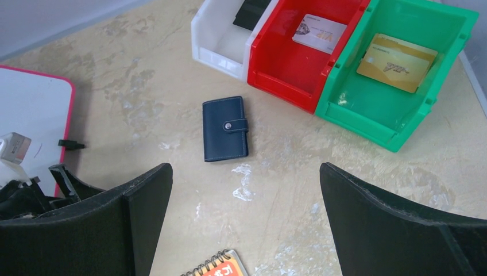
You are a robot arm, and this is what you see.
Operator: which direction does the green bin at (366,106) have to move sideways to be centered in the pic?
(A) left
(B) right
Robot: A
Operator: The white bin at (222,40) doesn't move. Which direction in the frame, up or down, does the green bin at (366,106) have to travel to reach it?
(A) down
(B) up
Robot: B
Operator: In image coordinates, is the green bin at (366,106) located right or left of the red bin at (289,67)?
(A) left
(B) right
Robot: B
Operator: From the camera's view, does the wallet at (225,123) sit to the right or to the left of the green bin at (366,106)?
(A) left
(B) right
Robot: A
Operator: Is the green bin at (366,106) on the right-hand or left-hand side of the white bin at (222,40) in this picture?
(A) right
(B) left
Robot: A
Operator: Which way, up or down in the image, would the white bin at (222,40) have to slide to end up at the wallet at (225,123)?
(A) up
(B) down
Robot: B
